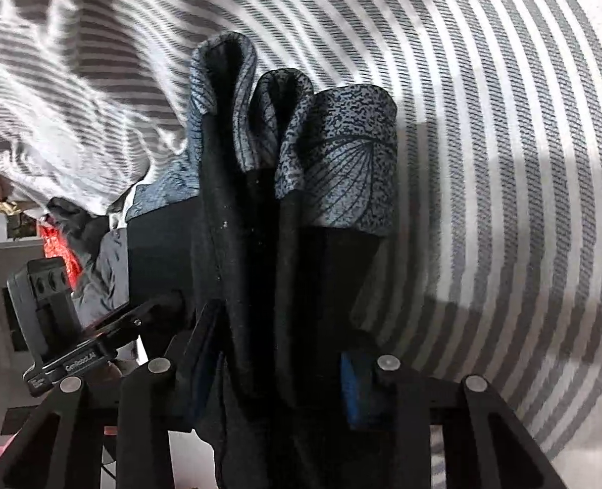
Input: What distance separates the point at (423,156) from the camera? (Unit: mm) Roughly is fine. Reply in plain English.
Output: The range from the camera to the point at (423,156) is 145 millimetres.
Input: Is the gap between the camera and the rumpled blanket @ (31,91) smaller than 110 millimetres? It may not be in the frame, in which case answer "absent".
Output: no
Input: How far back from the lens is the point at (192,21)? (Unit: mm) Roughly is fine. Reply in plain English.
Output: The point at (192,21) is at a depth of 153 millimetres.
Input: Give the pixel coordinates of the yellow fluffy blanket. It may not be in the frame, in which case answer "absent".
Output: absent
